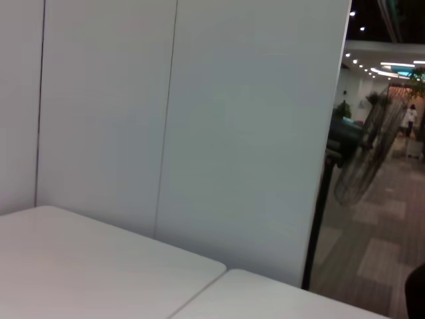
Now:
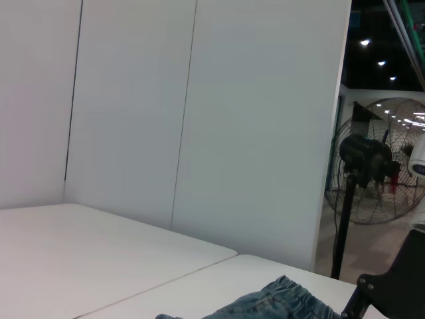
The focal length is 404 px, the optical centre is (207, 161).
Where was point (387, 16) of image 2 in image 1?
out of view
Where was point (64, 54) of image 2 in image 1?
[26, 44]
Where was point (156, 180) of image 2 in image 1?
[137, 185]
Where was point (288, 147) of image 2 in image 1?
[279, 159]
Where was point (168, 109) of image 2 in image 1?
[148, 111]
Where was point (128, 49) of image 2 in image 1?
[100, 40]
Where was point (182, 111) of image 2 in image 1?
[164, 113]
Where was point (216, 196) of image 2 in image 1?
[202, 205]
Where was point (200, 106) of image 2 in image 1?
[184, 109]
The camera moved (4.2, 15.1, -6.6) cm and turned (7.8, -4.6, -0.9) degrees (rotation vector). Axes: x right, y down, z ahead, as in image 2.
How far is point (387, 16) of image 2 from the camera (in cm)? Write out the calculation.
Same point in image 1: out of view, so can't triangulate
Estimated depth ≈ 570.7 cm
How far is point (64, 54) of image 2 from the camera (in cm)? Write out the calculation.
Same point in image 1: (26, 44)
Lens distortion: small
Corrected for the turn = (26, 44) rotated by (-7.8, 4.6, 0.9) degrees = (70, 102)
Disparity in y = 102 - 54 = 48 px
Pixels from centre = 102 - 161 = -59 px
Depth = (focal length * move down - pixels from centre * move ahead) / disparity = (404 * 15.1 - (-59) * (-6.6)) / 48 = (6100.4 - 389.4) / 48 = 5711 / 48 = 119.0 cm
